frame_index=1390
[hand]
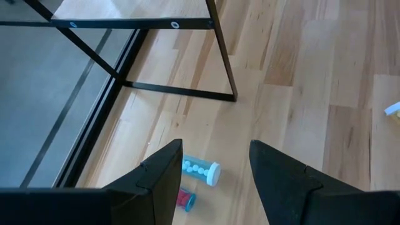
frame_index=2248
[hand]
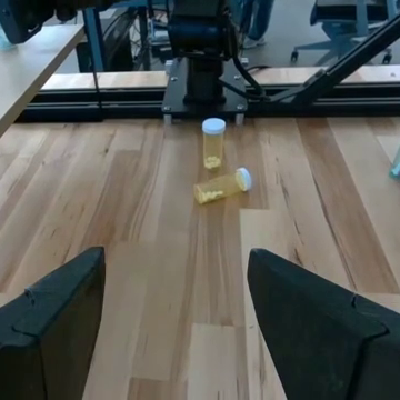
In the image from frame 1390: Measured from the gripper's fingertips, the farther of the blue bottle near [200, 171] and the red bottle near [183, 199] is the red bottle.
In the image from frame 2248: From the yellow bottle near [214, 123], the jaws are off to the left as seen in the photo.
